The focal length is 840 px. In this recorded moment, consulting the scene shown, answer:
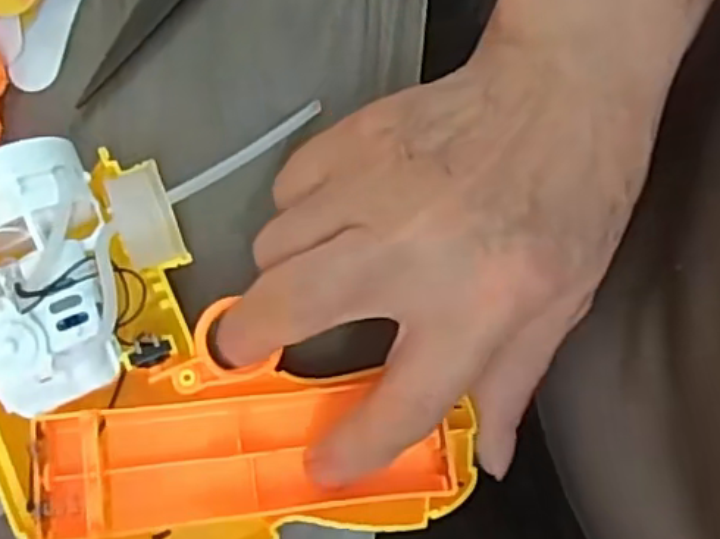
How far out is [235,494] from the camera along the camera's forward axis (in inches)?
9.12

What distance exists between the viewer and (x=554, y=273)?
210 millimetres

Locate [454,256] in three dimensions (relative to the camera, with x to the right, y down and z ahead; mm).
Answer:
(22, -3, 208)

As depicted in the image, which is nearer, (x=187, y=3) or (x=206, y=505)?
(x=206, y=505)

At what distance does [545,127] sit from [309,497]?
0.387 feet

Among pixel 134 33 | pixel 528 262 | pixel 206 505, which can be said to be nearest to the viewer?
pixel 528 262

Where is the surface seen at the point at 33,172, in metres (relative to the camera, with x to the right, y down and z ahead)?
(-0.087, -0.026, 0.217)

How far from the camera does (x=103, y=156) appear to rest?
0.778ft

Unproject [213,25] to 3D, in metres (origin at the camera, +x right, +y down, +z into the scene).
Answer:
(-0.047, -0.078, 0.264)

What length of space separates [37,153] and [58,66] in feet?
0.193

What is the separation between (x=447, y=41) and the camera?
434mm

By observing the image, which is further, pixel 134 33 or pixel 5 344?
pixel 134 33

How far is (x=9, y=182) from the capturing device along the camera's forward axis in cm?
21.3

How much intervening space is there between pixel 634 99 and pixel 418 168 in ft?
0.206

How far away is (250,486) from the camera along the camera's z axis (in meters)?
0.233

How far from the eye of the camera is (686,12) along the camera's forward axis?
0.235 m

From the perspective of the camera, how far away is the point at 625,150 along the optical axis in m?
0.228

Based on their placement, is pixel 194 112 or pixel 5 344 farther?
pixel 194 112

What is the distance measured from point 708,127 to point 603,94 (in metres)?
0.073

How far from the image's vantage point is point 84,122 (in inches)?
10.28

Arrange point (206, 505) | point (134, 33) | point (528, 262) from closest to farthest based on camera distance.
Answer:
point (528, 262), point (206, 505), point (134, 33)

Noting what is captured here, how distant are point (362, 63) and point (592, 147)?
0.081 meters

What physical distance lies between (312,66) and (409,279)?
0.092 m
